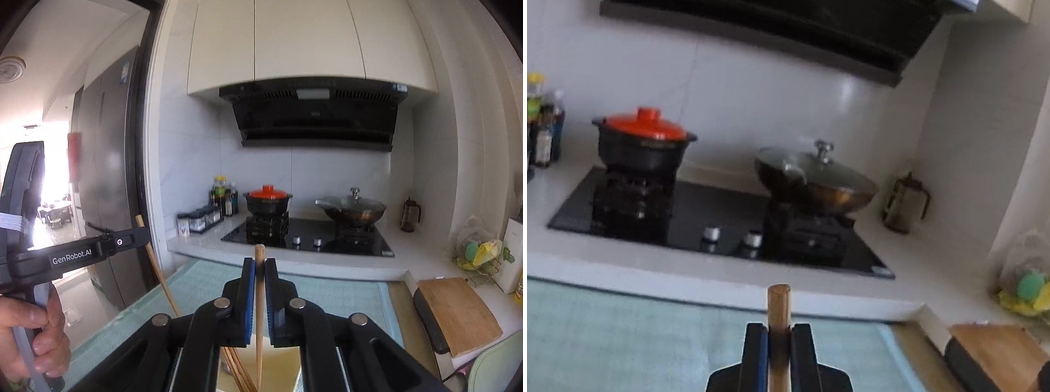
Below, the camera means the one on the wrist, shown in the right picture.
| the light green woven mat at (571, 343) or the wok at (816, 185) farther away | The wok. |
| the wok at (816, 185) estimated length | 295 mm. |
